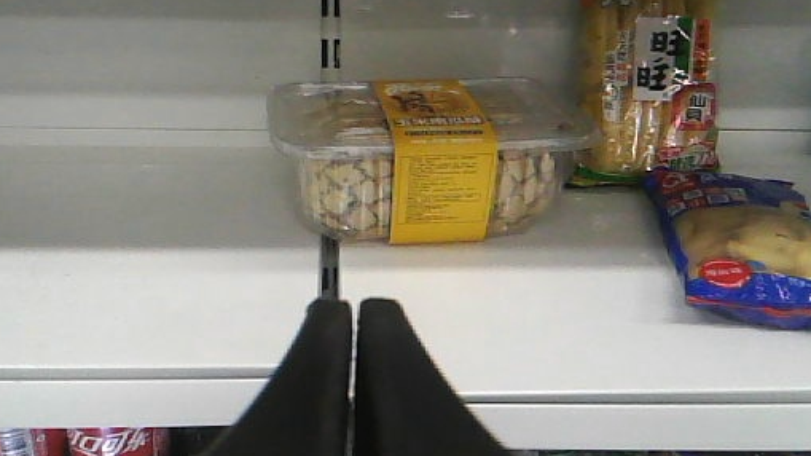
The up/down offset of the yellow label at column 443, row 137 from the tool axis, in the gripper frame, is 11.1 cm down.
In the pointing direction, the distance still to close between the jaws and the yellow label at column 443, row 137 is 41.4 cm.
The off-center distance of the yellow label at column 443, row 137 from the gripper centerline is 6.7 cm right.
